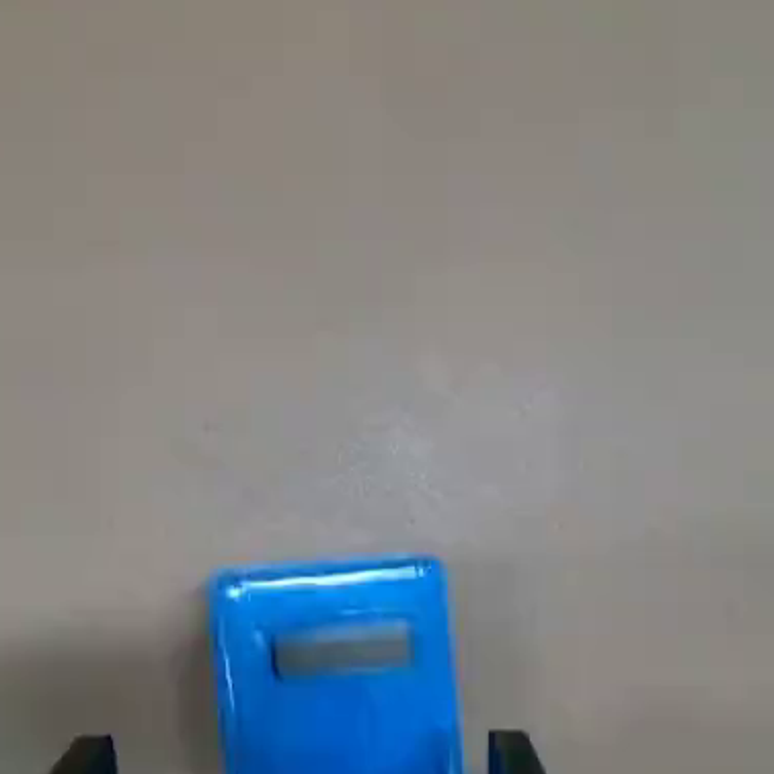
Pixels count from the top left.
**am I lined up on the blue eraser at 345,758 to within 2 cm
Reply YES or NO.**
YES

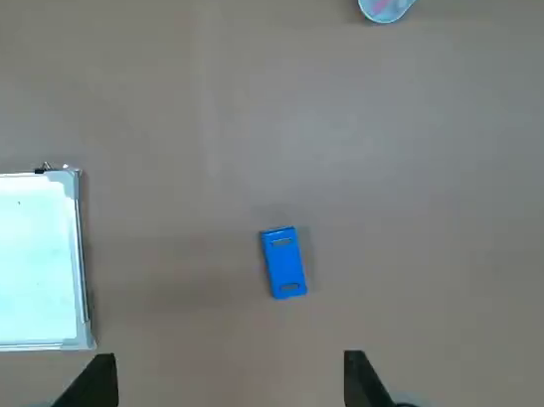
**am I lined up on the eraser at 283,264 to within 3.9 cm
Reply YES or NO.**
NO

